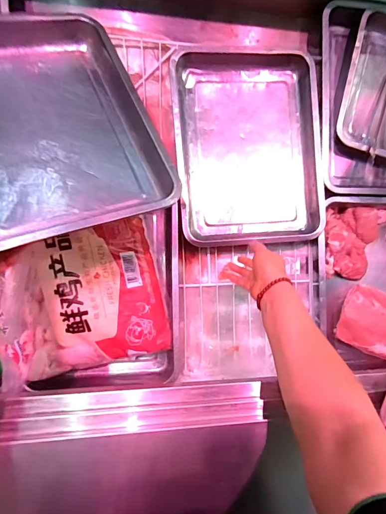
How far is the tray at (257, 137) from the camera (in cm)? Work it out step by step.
Endpoints: (245, 52), (245, 244)
Physical size ≈ 39.7 cm
Size in the image = 244 - 52 = 192 px
Focal length ≈ 330 px
Depth = focal length × physical size / size in the image = 330 × 39.7 / 192 = 68.2 cm
